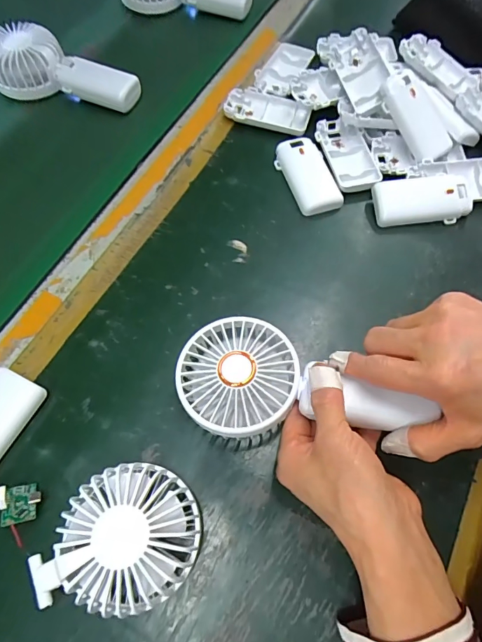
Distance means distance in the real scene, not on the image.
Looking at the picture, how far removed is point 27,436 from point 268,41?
0.529 meters

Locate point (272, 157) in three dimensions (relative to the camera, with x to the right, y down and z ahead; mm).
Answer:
(34, -176, 431)

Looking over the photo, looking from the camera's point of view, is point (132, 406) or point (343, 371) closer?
point (343, 371)

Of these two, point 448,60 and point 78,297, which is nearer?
point 78,297

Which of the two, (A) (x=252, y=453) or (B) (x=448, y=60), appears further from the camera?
(B) (x=448, y=60)

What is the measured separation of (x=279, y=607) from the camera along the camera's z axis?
0.251 metres

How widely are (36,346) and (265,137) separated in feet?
1.055

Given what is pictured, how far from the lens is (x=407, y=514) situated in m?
0.212

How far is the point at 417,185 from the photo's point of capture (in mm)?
389

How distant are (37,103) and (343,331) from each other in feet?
1.479

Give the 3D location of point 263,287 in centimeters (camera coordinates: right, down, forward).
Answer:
(2.0, -3.0, 35.8)

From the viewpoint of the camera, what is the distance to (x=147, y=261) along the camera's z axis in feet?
1.218

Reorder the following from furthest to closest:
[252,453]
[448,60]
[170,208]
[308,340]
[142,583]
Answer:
[448,60] → [170,208] → [308,340] → [252,453] → [142,583]

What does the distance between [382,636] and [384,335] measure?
0.521ft

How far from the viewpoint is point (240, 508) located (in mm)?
277

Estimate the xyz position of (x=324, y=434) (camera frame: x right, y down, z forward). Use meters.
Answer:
(0.049, 0.066, 0.227)

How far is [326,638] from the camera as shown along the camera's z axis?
242mm

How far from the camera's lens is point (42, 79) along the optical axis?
47.6 centimetres

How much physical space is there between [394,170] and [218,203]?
0.602 ft

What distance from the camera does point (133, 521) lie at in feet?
0.766

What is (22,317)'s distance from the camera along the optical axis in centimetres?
34.5

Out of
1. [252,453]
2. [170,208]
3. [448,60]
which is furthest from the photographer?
[448,60]

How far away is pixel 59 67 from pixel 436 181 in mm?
438
